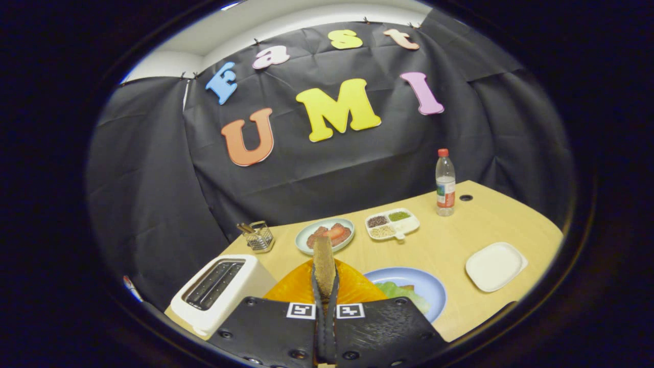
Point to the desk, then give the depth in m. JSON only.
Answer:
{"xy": [449, 240], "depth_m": 0.318}

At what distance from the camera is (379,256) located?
14.22 inches

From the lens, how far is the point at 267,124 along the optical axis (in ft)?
2.371

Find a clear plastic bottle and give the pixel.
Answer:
(445,182)

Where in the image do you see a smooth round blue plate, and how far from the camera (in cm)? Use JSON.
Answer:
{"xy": [426, 286], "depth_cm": 20.1}

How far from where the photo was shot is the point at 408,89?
606 millimetres

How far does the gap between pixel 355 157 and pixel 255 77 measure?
0.780 m

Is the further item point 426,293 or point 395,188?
point 395,188

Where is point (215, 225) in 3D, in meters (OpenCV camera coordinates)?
(-0.666, 0.252, 0.745)

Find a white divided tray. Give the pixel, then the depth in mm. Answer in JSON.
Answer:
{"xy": [392, 224], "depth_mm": 475}

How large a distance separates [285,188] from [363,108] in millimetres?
578

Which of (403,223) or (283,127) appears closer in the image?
(403,223)

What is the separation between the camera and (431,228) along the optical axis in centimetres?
40.6

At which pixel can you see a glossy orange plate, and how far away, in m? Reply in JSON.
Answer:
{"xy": [352, 289], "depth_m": 0.086}

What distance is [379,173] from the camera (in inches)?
29.31

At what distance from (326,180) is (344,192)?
10.6 cm

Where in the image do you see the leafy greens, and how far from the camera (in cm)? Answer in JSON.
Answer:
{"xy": [398, 291], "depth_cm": 19.7}

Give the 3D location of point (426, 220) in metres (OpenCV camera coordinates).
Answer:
(0.304, 0.122, 0.456)

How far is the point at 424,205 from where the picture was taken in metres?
0.565

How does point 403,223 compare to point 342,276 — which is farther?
point 403,223

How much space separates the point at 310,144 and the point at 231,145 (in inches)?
17.17

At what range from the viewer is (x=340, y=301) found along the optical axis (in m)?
0.072

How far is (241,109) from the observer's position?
69.4 cm
